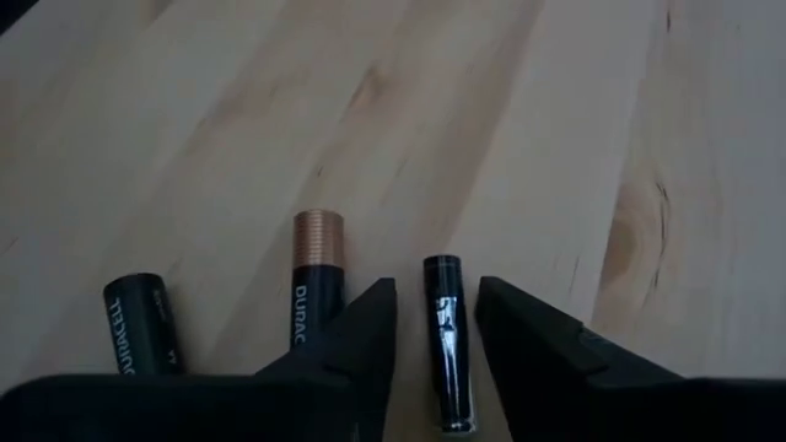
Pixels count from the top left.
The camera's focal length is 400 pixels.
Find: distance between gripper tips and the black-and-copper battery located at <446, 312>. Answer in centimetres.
1.1 centimeters

